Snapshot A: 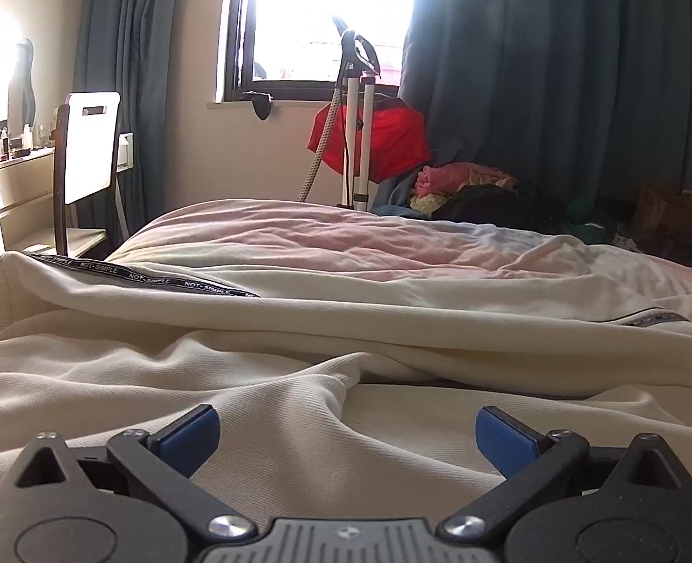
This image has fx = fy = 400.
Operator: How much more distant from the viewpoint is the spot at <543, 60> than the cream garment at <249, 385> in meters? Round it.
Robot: 1.2 meters.
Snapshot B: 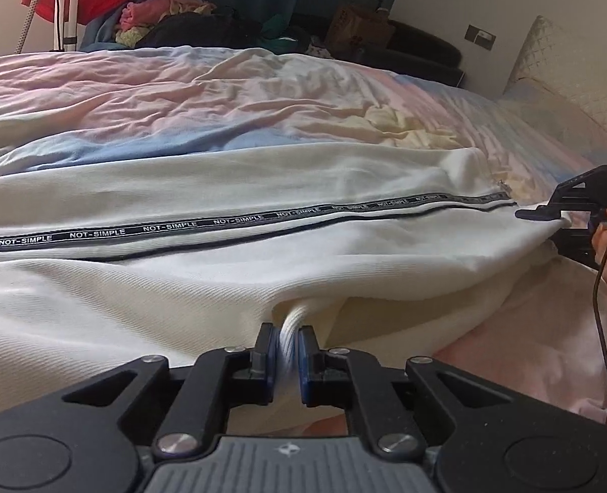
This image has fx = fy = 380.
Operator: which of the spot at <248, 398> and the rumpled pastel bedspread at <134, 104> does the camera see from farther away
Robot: That would be the rumpled pastel bedspread at <134, 104>.
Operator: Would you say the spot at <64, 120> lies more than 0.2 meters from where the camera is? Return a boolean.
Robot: true
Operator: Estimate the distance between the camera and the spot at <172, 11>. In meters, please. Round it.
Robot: That's 1.2 meters.
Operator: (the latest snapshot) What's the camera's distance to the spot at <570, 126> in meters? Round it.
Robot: Somewhere near 1.1 meters.
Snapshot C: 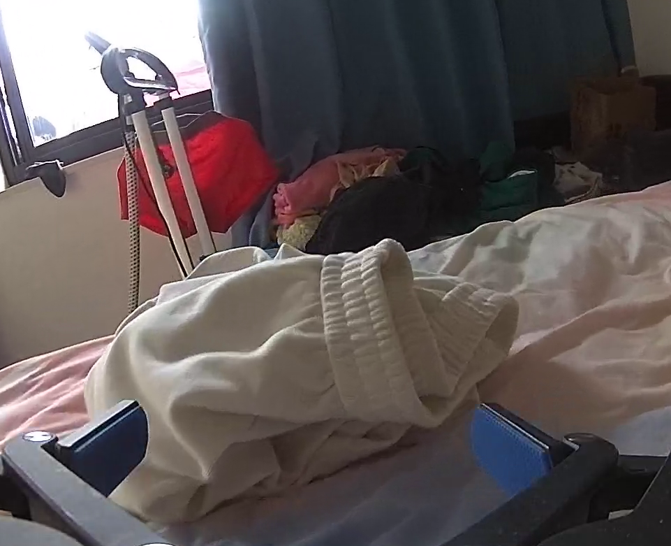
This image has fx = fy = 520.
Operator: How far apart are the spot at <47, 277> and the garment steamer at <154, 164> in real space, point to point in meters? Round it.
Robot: They're about 0.9 meters apart.
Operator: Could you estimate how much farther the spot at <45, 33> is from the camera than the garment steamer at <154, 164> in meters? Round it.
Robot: Close to 0.5 meters.
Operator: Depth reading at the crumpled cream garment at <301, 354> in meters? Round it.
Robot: That's 0.3 meters.
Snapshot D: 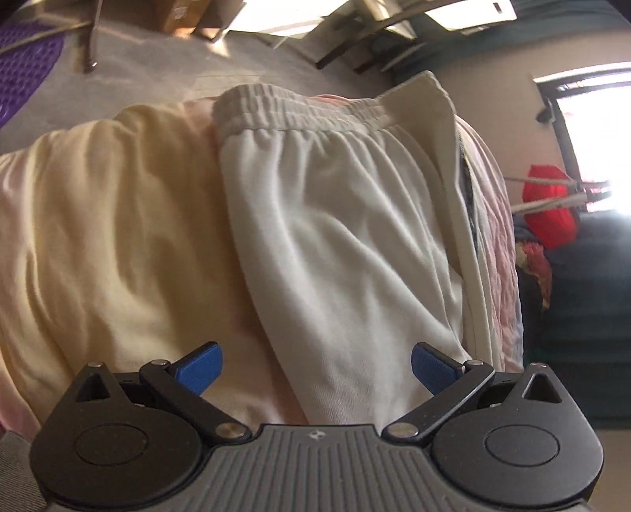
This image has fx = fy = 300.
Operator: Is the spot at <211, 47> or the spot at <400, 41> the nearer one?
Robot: The closer one is the spot at <211, 47>.
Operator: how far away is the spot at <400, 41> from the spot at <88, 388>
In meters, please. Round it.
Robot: My estimate is 2.1 meters.
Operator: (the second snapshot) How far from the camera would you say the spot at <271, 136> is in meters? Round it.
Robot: 0.5 meters.
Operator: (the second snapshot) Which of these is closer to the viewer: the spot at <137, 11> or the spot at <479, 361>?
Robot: The spot at <479, 361>, I think.
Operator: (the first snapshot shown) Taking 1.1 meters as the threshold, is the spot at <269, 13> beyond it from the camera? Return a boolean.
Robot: true
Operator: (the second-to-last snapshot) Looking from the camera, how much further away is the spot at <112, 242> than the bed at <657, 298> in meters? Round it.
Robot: Depth difference is 1.2 meters.
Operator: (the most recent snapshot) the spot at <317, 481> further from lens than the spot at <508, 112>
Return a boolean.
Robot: false
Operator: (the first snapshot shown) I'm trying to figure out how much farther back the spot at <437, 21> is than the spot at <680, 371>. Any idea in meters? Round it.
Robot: Depth difference is 1.1 meters.
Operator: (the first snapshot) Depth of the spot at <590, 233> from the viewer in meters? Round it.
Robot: 1.2 meters or so.
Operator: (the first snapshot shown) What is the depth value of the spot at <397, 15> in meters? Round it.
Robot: Its depth is about 1.6 meters.
